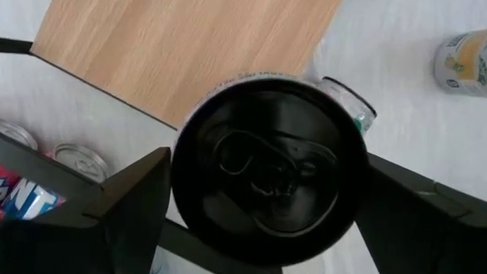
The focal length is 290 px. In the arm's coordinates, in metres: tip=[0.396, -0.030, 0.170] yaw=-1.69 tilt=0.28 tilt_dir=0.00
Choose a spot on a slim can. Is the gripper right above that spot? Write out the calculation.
Slim can: at (477, 55)
Spot straight below the gripper: (254, 163)
Error right in the image: about 0.180 m
Error up in the image: about 0.054 m
Image right, in the arm's axes = (cos(yaw), sin(yaw)) = (cos(-1.69), sin(-1.69)) = (-0.119, -0.993)
Image up, in the arm's axes = (-sin(yaw), cos(yaw)) = (0.993, -0.119)
Move = error right * image right + error up * image up = 0.180 * (-0.119, -0.993) + 0.054 * (0.993, -0.119) = (0.032, -0.185) m
New position = tip + move = (0.396, -0.030) + (0.032, -0.185) = (0.428, -0.215) m
Length of the move = sqrt(0.032^2 + (-0.185)^2) = 0.188 m
Lined up (within 0.02 m)? 0.188 >= 0.02, so no
